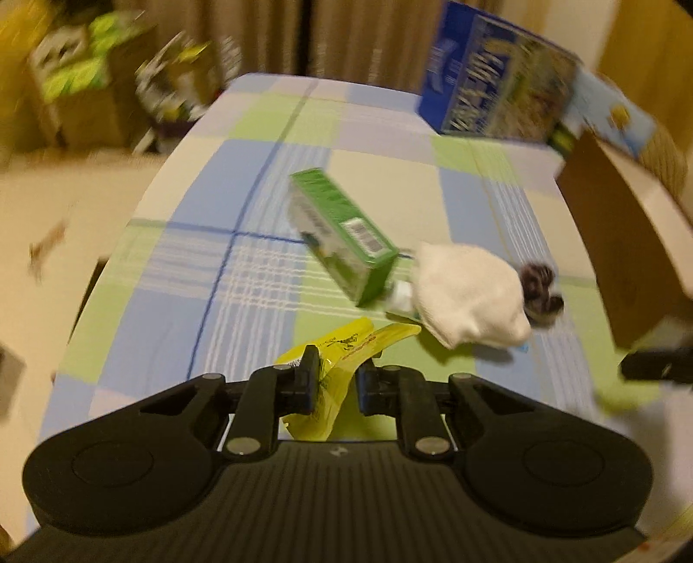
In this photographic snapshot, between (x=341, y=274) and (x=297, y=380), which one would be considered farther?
(x=341, y=274)

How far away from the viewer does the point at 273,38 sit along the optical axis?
1159 millimetres

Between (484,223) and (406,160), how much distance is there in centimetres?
13.9

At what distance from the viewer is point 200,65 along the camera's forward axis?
79.2 centimetres

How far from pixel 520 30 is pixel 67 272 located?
993 millimetres

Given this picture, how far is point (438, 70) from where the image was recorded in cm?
42.9

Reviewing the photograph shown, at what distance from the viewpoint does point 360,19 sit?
109.2 centimetres

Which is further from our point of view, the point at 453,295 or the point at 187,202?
the point at 187,202

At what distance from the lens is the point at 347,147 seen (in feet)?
1.369

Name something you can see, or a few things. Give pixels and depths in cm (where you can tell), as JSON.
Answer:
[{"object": "dark scrunchie", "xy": [539, 288], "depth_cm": 26.4}, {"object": "checked tablecloth", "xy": [208, 282], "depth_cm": 26.4}, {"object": "white cloth", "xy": [468, 299], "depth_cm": 22.2}, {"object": "green carton", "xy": [342, 234], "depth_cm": 24.1}, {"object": "yellow snack packet", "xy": [349, 355]}]

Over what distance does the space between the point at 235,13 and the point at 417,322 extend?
158.5 cm

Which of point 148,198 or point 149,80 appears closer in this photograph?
point 148,198

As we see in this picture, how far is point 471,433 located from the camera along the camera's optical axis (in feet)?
0.227

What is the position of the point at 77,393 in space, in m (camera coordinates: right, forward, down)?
(-0.204, 0.178, 0.092)

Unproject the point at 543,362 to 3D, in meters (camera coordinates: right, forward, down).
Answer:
(0.192, 0.251, 0.082)

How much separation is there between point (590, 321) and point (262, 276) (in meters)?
0.363

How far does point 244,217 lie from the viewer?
0.315m

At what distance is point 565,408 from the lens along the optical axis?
22.2 cm
